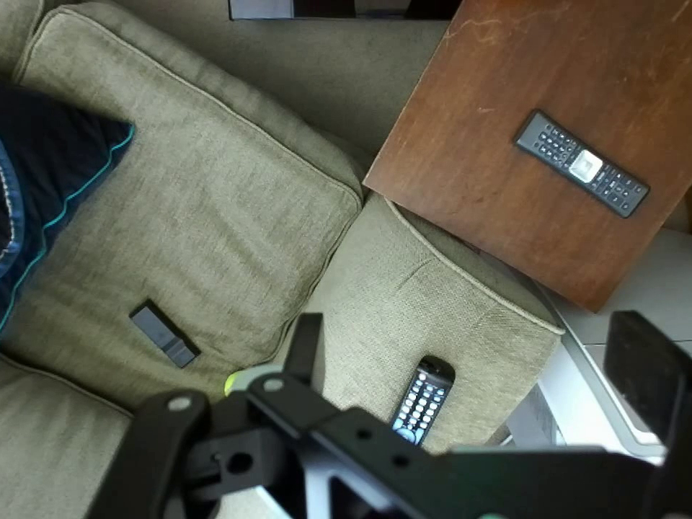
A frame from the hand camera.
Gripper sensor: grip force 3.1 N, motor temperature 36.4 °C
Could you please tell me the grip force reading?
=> The grip force reading is 3.1 N.
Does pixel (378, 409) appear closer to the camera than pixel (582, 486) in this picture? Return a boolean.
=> False
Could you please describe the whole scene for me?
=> The view looks down on a greenish-beige sofa with a dark blue cushion at the left and a brown wooden tabletop at the upper right. Some handheld items lie on the sofa and the tabletop. Parts of a black gripper show along the bottom edge.
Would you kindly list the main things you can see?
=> Sofa, dark blue cushion, wooden table, two remote controls, small dark grey object, black gripper.
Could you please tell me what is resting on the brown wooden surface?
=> A dark remote control with a light-coloured pad in its middle is on the brown wooden surface.
